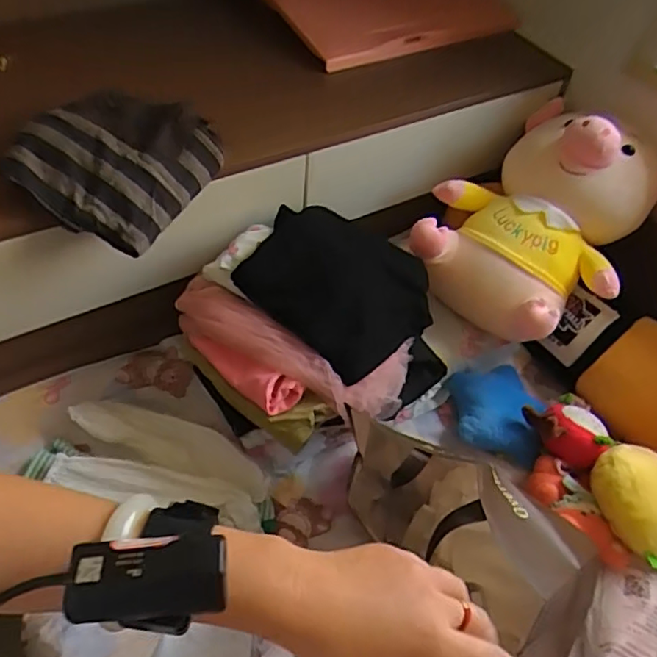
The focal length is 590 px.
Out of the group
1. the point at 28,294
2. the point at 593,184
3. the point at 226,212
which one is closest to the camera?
the point at 28,294

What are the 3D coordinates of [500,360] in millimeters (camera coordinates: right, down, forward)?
(317, 59, 1085)

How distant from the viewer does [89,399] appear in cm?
94.7

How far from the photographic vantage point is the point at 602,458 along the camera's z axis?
867 millimetres

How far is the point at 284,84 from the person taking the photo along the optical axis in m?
1.177

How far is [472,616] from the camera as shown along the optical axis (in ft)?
1.125

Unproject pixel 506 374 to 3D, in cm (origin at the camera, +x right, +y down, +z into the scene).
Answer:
(31.9, 8.2, 105.0)

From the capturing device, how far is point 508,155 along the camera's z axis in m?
1.129

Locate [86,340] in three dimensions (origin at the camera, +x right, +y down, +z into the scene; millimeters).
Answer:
(-383, 19, 928)

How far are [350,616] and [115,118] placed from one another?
0.750 meters

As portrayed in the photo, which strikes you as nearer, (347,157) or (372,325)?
(372,325)

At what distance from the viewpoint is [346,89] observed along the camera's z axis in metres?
1.199

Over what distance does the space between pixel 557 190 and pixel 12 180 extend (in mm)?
866

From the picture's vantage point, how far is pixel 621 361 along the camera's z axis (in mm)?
995

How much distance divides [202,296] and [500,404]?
529 millimetres

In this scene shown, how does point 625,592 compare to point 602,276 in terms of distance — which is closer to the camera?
point 625,592

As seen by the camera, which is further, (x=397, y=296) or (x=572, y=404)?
(x=572, y=404)

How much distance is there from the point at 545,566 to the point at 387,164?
2.307ft

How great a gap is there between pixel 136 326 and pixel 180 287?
0.099m

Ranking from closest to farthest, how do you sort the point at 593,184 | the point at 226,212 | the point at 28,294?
the point at 28,294 < the point at 226,212 < the point at 593,184

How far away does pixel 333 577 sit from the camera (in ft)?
1.053

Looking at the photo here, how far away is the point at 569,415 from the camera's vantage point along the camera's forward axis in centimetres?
94.2

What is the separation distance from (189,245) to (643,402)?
0.794 metres
